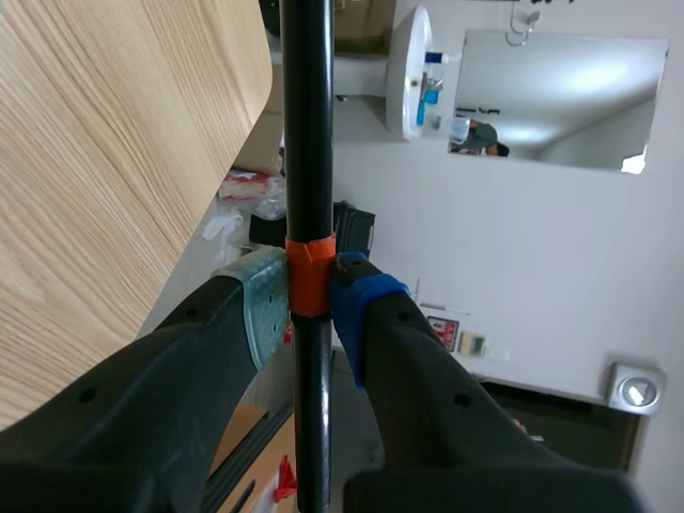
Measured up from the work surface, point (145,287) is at 0.0 cm.
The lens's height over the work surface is 20.0 cm.
